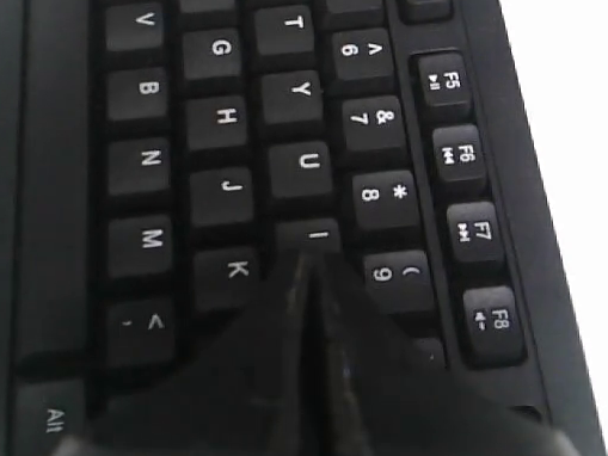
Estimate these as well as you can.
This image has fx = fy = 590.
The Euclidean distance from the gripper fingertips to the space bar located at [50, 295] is 5.8 centimetres.
